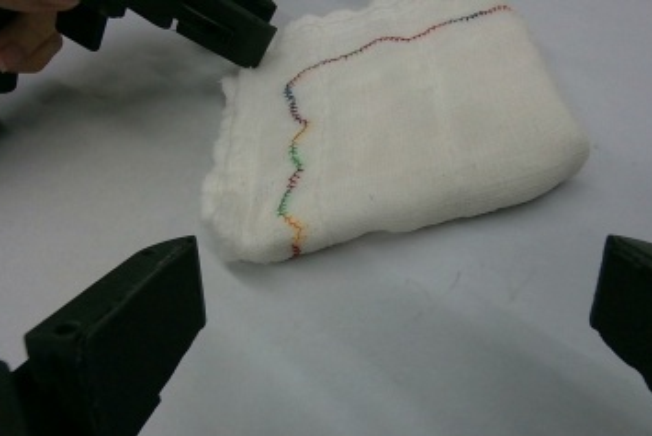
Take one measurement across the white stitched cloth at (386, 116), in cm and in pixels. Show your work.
Physical size: about 13.9 cm
Endpoints: (215, 157), (550, 78)
Size in pixels = sqrt((550 - 215)^2 + (157 - 78)^2) = 344 px
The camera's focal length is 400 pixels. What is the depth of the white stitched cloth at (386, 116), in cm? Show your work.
Depth = focal length * physical size / size in pixels = 400 * 13.9 / 344 = 16.2 cm
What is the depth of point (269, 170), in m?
0.156
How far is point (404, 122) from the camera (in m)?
0.158
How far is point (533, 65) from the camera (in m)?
0.161
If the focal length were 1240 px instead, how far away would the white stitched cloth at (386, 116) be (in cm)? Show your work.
Depth = focal length * physical size / size in pixels = 1240 * 13.9 / 344 = 50.1 cm
